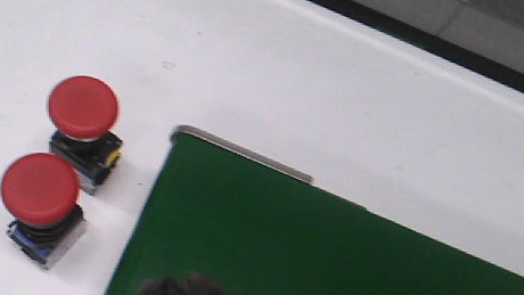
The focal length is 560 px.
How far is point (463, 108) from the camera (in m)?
0.432
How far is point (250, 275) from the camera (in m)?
0.279
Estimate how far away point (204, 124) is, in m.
0.393
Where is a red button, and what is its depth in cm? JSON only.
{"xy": [40, 185], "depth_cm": 27.7}
